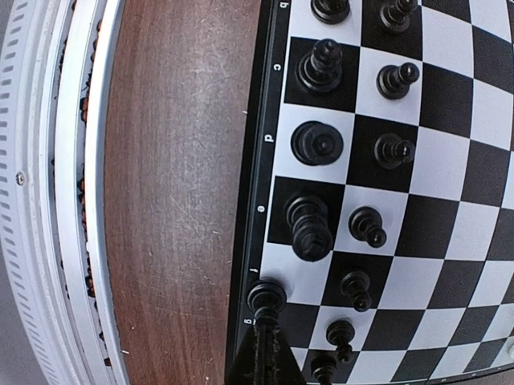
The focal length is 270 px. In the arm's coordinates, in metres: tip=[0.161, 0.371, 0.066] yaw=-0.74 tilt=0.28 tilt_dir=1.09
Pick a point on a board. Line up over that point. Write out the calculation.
Board: pixel (438, 324)
Where the gripper would land: (268, 310)
Error right in the image ≈ 0.100 m
Error up in the image ≈ -0.031 m
Image right, in the arm's axes = (cos(yaw), sin(yaw)) = (cos(-0.74), sin(-0.74)) = (0.738, -0.674)
Image up, in the arm's axes = (-sin(yaw), cos(yaw)) = (0.674, 0.738)
Move = error right × image right + error up × image up = 0.100 × (0.738, -0.674) + (-0.031) × (0.674, 0.738) = (0.053, -0.090) m
Goal = tip + move = (0.161, 0.371) + (0.053, -0.090) = (0.214, 0.281) m
Length of the move = √(0.053² + (-0.090)²) = 0.104 m
Lined up to begin with (within 0.02 m)? 0.104 ≥ 0.02, so no
